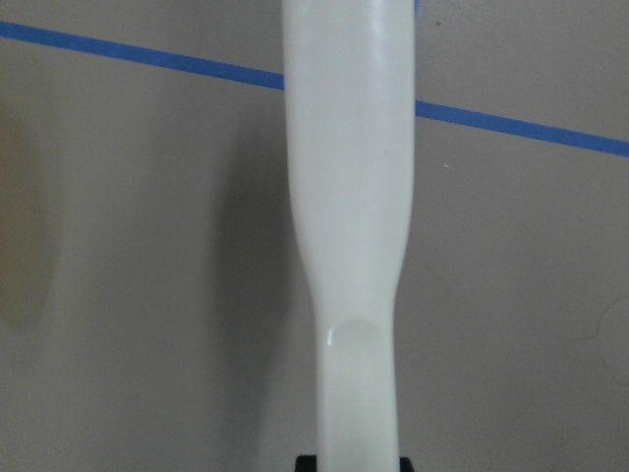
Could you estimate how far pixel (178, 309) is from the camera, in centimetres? 31
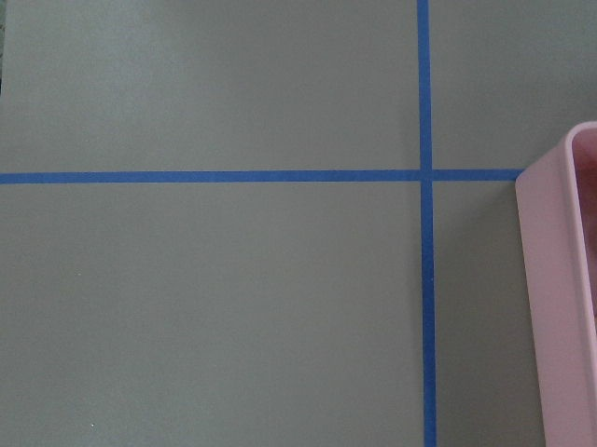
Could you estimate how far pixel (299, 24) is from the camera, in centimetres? 39
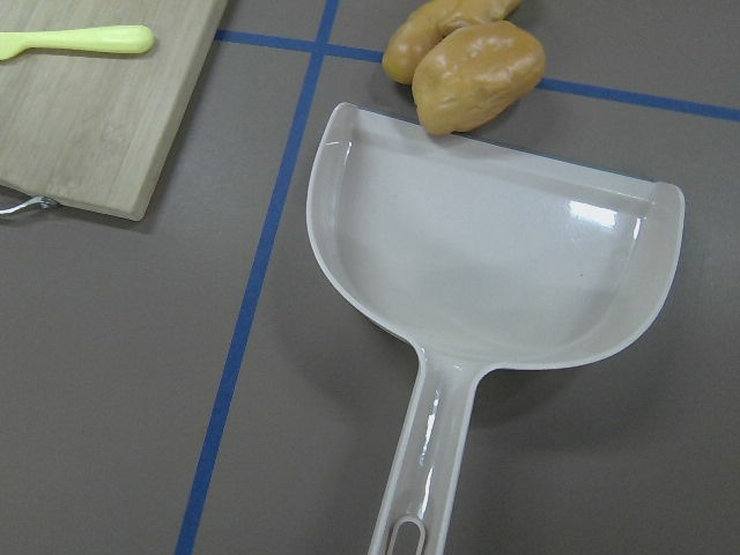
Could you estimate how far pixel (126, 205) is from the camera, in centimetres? 36
